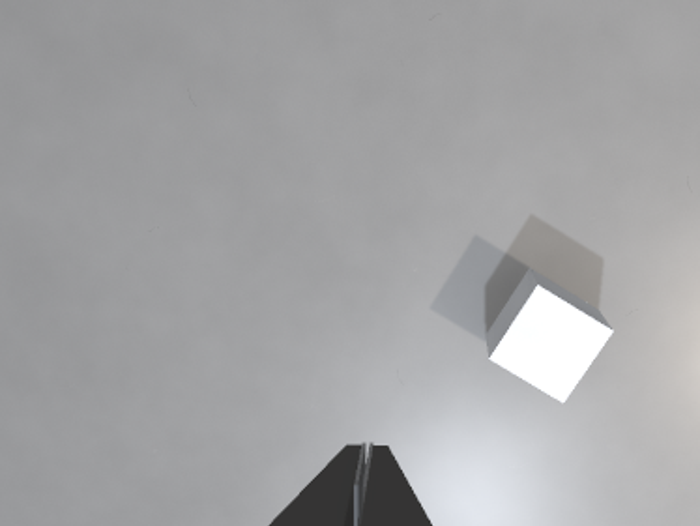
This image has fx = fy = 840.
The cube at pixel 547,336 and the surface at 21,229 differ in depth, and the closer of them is the cube at pixel 547,336.
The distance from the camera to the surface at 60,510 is four hundred sixty-four millimetres.
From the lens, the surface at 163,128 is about four hundred nineteen millimetres away.
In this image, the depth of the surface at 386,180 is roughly four hundred eleven millimetres.
